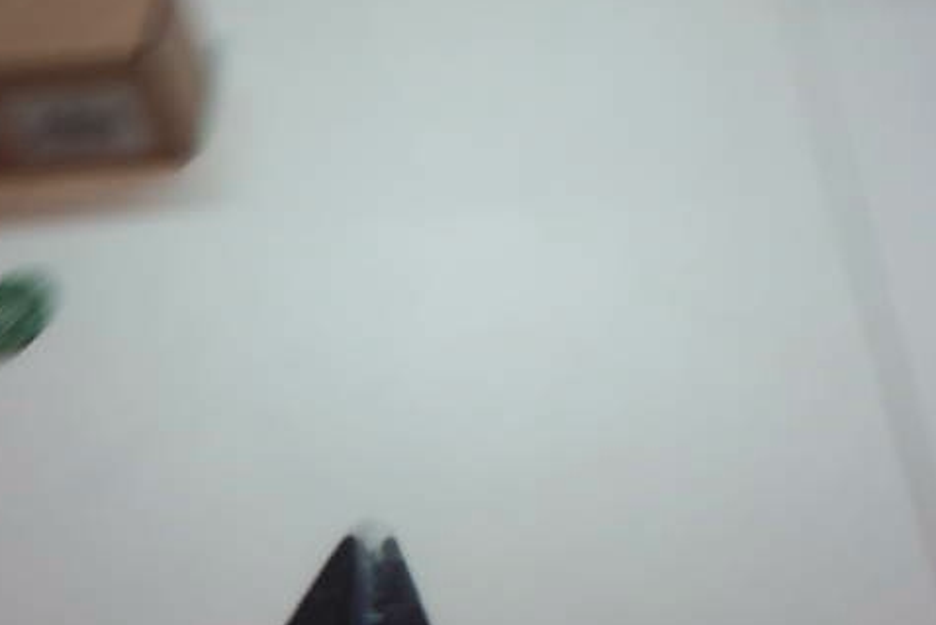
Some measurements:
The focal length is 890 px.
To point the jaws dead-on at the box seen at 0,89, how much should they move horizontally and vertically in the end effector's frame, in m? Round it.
0.19 to the left, 0.08 down
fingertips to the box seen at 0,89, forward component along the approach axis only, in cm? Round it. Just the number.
29
